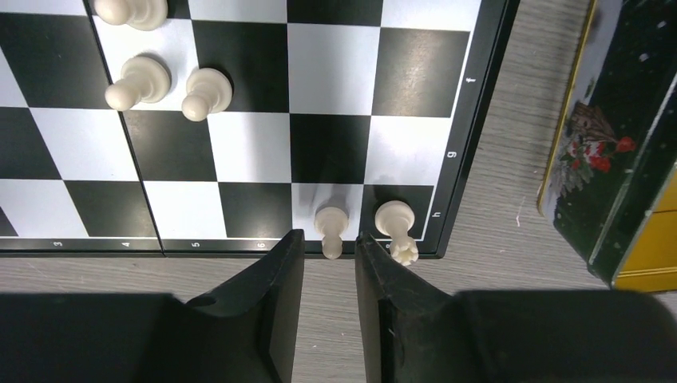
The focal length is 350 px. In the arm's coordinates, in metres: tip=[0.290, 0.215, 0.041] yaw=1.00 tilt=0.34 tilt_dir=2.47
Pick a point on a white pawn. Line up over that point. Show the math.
White pawn: at (142, 85)
Where the gripper would land: (327, 237)
Error right in the image ~ -0.059 m
Error up in the image ~ 0.066 m
Image right, in the arm's axes = (cos(yaw), sin(yaw)) = (cos(1.00), sin(1.00)) = (0.540, 0.841)
Image up, in the arm's axes = (-sin(yaw), cos(yaw)) = (-0.841, 0.540)
Move = error right * image right + error up * image up = -0.059 * (0.540, 0.841) + 0.066 * (-0.841, 0.540) = (-0.087, -0.014) m
New position = tip + move = (0.290, 0.215) + (-0.087, -0.014) = (0.203, 0.201) m
Distance to move = sqrt((-0.087)**2 + (-0.014)**2) = 0.088 m
Lined up already (within 0.02 m)? 0.088 >= 0.02, so no
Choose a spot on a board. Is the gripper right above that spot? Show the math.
Board: at (344, 132)
Where the gripper would land: (327, 237)
Error right in the image ~ 0.008 m
Error up in the image ~ 0.043 m
Image right, in the arm's axes = (cos(yaw), sin(yaw)) = (cos(1.00), sin(1.00)) = (0.540, 0.841)
Image up, in the arm's axes = (-sin(yaw), cos(yaw)) = (-0.841, 0.540)
Move = error right * image right + error up * image up = 0.008 * (0.540, 0.841) + 0.043 * (-0.841, 0.540) = (-0.032, 0.030) m
New position = tip + move = (0.290, 0.215) + (-0.032, 0.030) = (0.258, 0.245) m
Distance to move = sqrt((-0.032)**2 + 0.030**2) = 0.044 m
Lined up (within 0.02 m)? 0.044 >= 0.02, so no
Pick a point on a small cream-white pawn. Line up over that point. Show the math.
Small cream-white pawn: at (207, 99)
Where the gripper would land: (327, 237)
Error right in the image ~ -0.037 m
Error up in the image ~ 0.062 m
Image right, in the arm's axes = (cos(yaw), sin(yaw)) = (cos(1.00), sin(1.00)) = (0.540, 0.841)
Image up, in the arm's axes = (-sin(yaw), cos(yaw)) = (-0.841, 0.540)
Move = error right * image right + error up * image up = -0.037 * (0.540, 0.841) + 0.062 * (-0.841, 0.540) = (-0.072, 0.002) m
New position = tip + move = (0.290, 0.215) + (-0.072, 0.002) = (0.218, 0.217) m
Distance to move = sqrt((-0.072)**2 + 0.002**2) = 0.072 m
Lined up already (within 0.02 m)? 0.072 >= 0.02, so no
